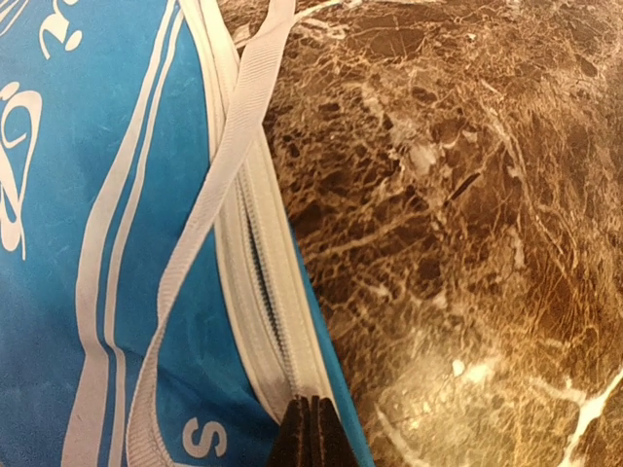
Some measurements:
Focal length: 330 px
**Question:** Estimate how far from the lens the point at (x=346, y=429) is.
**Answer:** 9.3 centimeters

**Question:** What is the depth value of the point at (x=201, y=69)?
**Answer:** 12.1 centimeters

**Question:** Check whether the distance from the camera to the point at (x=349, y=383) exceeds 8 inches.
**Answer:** no

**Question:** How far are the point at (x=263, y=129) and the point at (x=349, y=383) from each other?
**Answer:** 9.4 centimeters

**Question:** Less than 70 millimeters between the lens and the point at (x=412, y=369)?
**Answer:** no

